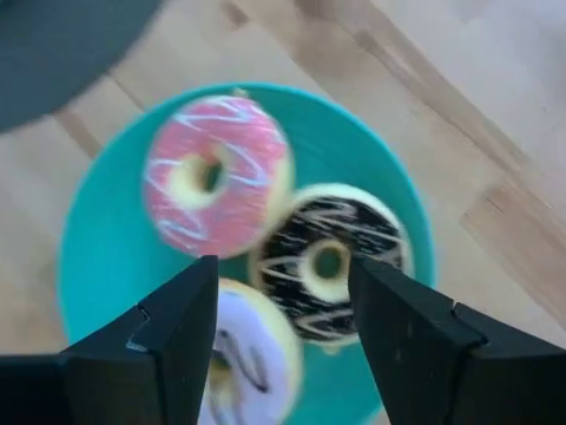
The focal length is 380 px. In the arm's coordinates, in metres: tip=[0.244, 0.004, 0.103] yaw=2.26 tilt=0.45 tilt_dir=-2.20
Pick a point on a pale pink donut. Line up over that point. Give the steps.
Pale pink donut: at (248, 355)
Spot straight below the gripper: (295, 261)
Error right in the picture ≈ -0.021 m
Error up in the picture ≈ -0.041 m
Picture right, in the arm's axes = (cos(yaw), sin(yaw)) = (cos(2.26), sin(2.26)) = (-0.636, 0.772)
Picture up, in the arm's axes = (-sin(yaw), cos(yaw)) = (-0.772, -0.636)
Move = error right · picture right + error up · picture up = -0.021 · (-0.636, 0.772) + (-0.041) · (-0.772, -0.636) = (0.045, 0.010) m
Goal = tip + move = (0.244, 0.004) + (0.045, 0.010) = (0.289, 0.014) m
Distance to move = √(0.045² + 0.010²) = 0.046 m
Already lined up (within 0.02 m)? 0.046 ≥ 0.02, so no
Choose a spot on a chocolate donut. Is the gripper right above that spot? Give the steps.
Chocolate donut: at (330, 266)
Spot straight below the gripper: (295, 261)
Error right in the picture ≈ 0.017 m
Error up in the picture ≈ -0.003 m
Picture right, in the arm's axes = (cos(yaw), sin(yaw)) = (cos(2.26), sin(2.26)) = (-0.636, 0.772)
Picture up, in the arm's axes = (-sin(yaw), cos(yaw)) = (-0.772, -0.636)
Move = error right · picture right + error up · picture up = 0.017 · (-0.636, 0.772) + (-0.003) · (-0.772, -0.636) = (-0.008, 0.015) m
Goal = tip + move = (0.244, 0.004) + (-0.008, 0.015) = (0.236, 0.019) m
Distance to move = √((-0.008)² + 0.015²) = 0.017 m
Lined up (within 0.02 m)? 0.017 < 0.02, so yes
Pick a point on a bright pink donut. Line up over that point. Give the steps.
Bright pink donut: at (216, 176)
Spot straight below the gripper: (295, 261)
Error right in the picture ≈ -0.040 m
Error up in the picture ≈ 0.043 m
Picture right, in the arm's axes = (cos(yaw), sin(yaw)) = (cos(2.26), sin(2.26)) = (-0.636, 0.772)
Picture up, in the arm's axes = (-sin(yaw), cos(yaw)) = (-0.772, -0.636)
Move = error right · picture right + error up · picture up = -0.040 · (-0.636, 0.772) + 0.043 · (-0.772, -0.636) = (-0.008, -0.058) m
Goal = tip + move = (0.244, 0.004) + (-0.008, -0.058) = (0.236, -0.054) m
Distance to move = √((-0.008)² + (-0.058)²) = 0.059 m
Already lined up (within 0.02 m)? 0.059 ≥ 0.02, so no
